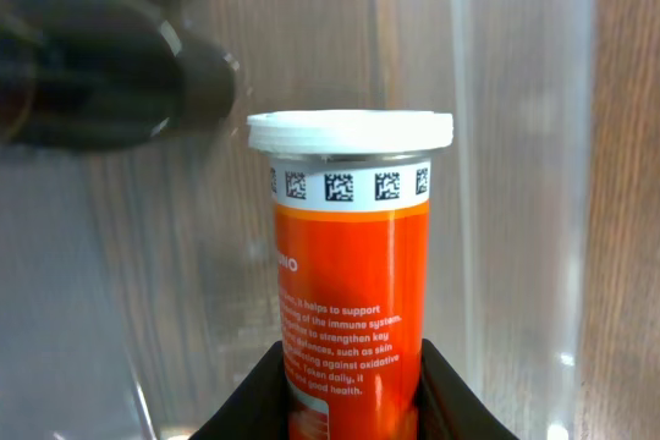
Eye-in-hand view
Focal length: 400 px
My fingers need to get to the white cap. Left or right, up or down, forward or back, by how much each? Give it in cm. Digits only. Count right and up and forward as positive.
Answer: [-0.4, 5.8, -1.0]
